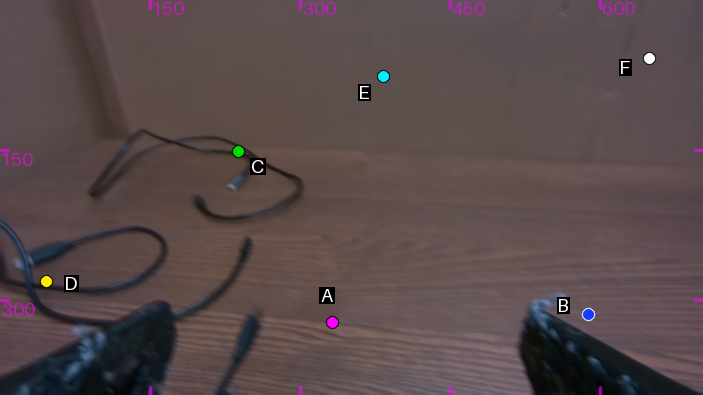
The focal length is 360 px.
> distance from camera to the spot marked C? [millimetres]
605mm
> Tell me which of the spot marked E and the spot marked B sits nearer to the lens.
the spot marked B
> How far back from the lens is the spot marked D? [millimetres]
341mm
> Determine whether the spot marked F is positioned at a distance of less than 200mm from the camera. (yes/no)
no
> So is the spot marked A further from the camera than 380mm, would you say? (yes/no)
no
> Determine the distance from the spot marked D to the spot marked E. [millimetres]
492mm
